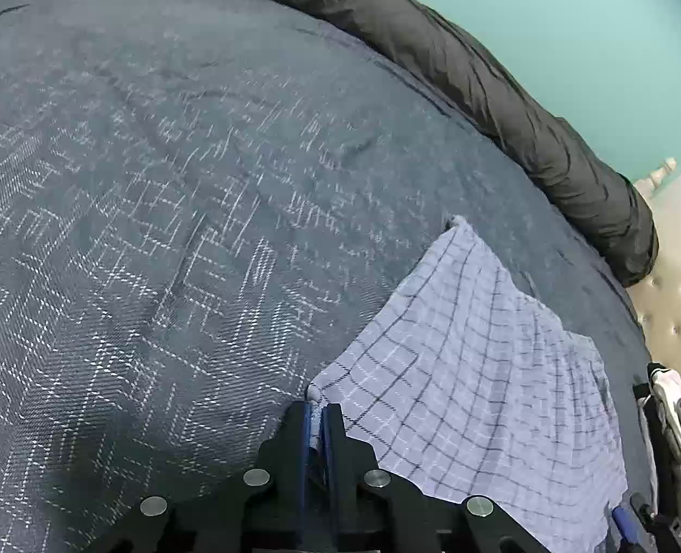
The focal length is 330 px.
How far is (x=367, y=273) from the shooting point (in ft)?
0.563

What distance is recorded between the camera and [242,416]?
0.101 meters

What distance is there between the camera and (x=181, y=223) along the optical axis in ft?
0.410

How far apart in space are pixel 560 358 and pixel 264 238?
277 millimetres

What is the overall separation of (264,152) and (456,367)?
164mm

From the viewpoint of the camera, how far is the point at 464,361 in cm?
17.8

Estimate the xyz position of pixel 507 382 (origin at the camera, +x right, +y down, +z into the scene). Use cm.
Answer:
(10.5, 6.2, 18.0)

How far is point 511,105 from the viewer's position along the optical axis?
0.676m

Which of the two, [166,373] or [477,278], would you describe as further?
[477,278]

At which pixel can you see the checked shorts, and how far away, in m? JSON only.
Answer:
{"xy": [476, 376], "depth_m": 0.177}

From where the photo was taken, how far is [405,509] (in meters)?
0.060

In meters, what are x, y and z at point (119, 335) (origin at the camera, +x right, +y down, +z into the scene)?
(-0.071, 0.017, 0.089)

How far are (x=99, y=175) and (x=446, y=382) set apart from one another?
19.6 centimetres

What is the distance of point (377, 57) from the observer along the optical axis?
1.874 feet

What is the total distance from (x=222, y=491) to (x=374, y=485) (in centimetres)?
3.8

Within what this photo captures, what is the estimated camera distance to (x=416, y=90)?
1.848 feet

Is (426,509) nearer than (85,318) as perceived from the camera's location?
Yes

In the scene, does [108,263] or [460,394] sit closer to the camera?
[108,263]
